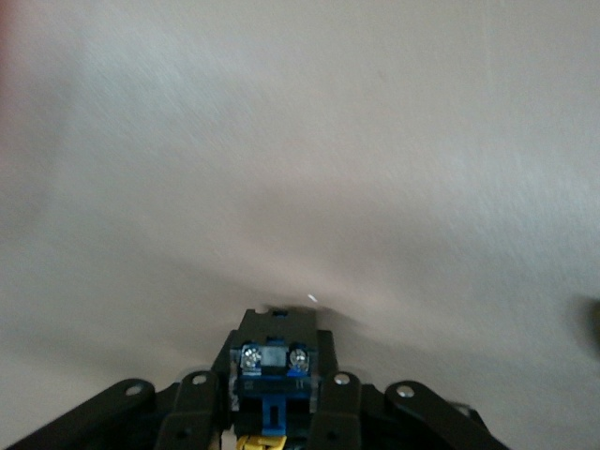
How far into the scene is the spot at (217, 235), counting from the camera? The depth is 15.9 centimetres.
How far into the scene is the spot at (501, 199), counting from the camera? The depth is 14.9 centimetres.
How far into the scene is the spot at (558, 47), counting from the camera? The depth is 13.7 centimetres.
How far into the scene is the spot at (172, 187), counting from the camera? The depth is 15.6 centimetres.
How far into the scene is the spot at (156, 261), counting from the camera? The depth is 16.3 centimetres.
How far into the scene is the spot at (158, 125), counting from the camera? The depth is 15.2 centimetres.
